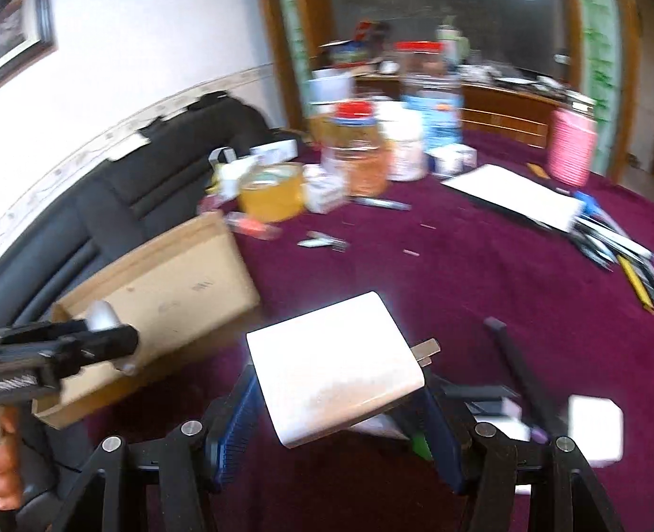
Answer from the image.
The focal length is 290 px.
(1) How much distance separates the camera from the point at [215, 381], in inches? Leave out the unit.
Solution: 9.0
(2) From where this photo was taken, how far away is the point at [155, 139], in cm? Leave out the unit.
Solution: 103.0
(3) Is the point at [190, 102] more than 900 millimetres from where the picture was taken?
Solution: Yes.
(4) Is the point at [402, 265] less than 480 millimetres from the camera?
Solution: Yes.
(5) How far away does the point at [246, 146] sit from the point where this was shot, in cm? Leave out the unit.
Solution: 132.9
